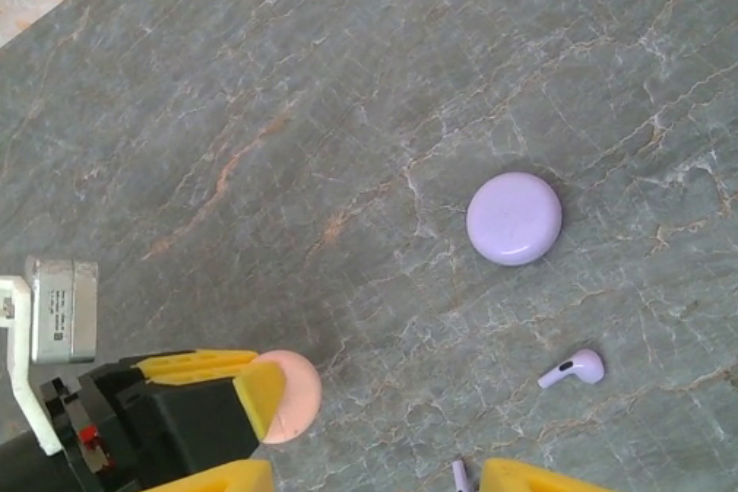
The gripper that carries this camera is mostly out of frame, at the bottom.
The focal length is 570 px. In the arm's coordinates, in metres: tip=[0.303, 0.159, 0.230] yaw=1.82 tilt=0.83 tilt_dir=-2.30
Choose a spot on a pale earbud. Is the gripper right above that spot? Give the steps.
Pale earbud: pixel (588, 365)
Spot straight below the gripper: (610, 420)
Offset right in the picture: about -0.006 m
Offset up in the picture: about 0.026 m
Picture right, in the arm's axes = (cos(yaw), sin(yaw)) = (cos(1.82), sin(1.82)) = (-0.247, 0.969)
Picture up, in the arm's axes = (-sin(yaw), cos(yaw)) = (-0.969, -0.247)
Move = offset right * picture right + offset up * picture up = -0.006 * (-0.247, 0.969) + 0.026 * (-0.969, -0.247) = (-0.024, -0.012) m
New position = tip + move = (0.303, 0.159) + (-0.024, -0.012) = (0.279, 0.147) m
Length of the move = sqrt((-0.024)^2 + (-0.012)^2) = 0.027 m
Lined up (within 0.02 m)? 0.027 >= 0.02, so no
